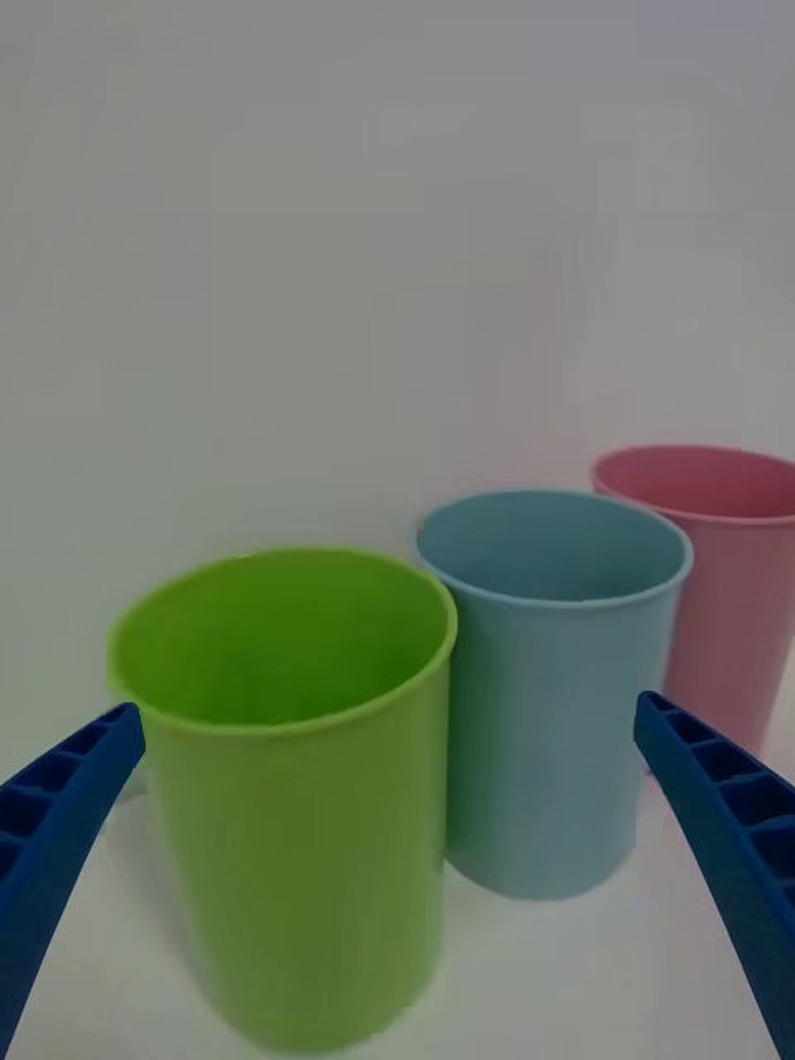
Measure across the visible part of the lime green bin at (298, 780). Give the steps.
Physical size ≈ 13.8 cm
Edges: (154, 800), (444, 800)
Apparent size = 444 − 154 = 290 px
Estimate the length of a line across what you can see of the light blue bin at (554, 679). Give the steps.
Physical size ≈ 26.1 cm
Edges: (548, 490), (588, 889)
Apparent size = √((588 − 548)² + (889 − 490)²) = 401 px
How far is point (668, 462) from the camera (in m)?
0.550
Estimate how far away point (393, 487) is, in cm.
52.7
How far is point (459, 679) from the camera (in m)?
0.364
